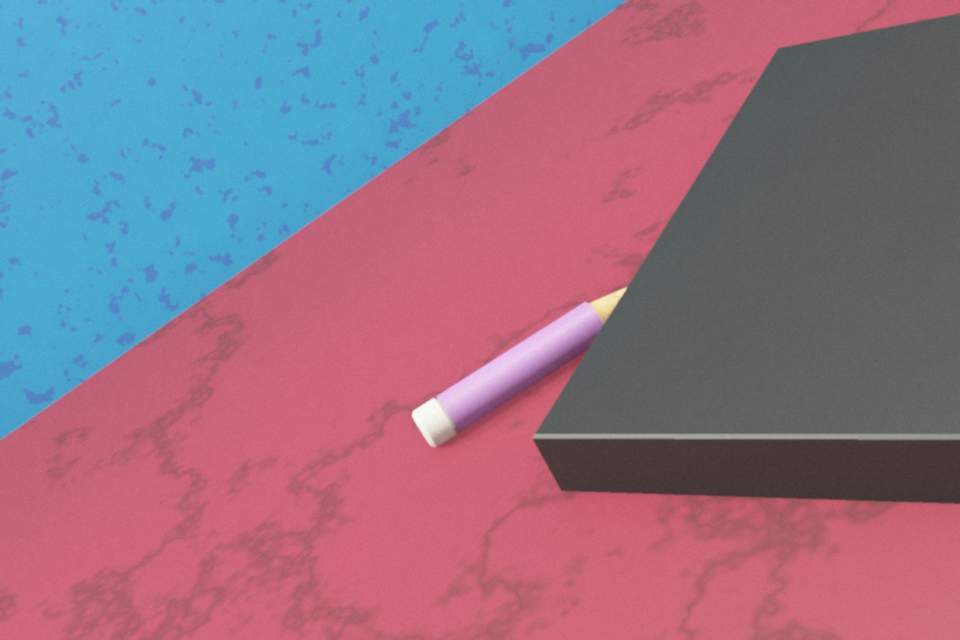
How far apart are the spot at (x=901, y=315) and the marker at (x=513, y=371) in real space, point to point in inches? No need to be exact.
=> 5
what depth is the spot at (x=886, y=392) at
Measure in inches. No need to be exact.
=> 12
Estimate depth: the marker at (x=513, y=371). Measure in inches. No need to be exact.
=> 15
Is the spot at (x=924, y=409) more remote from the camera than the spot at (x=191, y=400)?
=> no
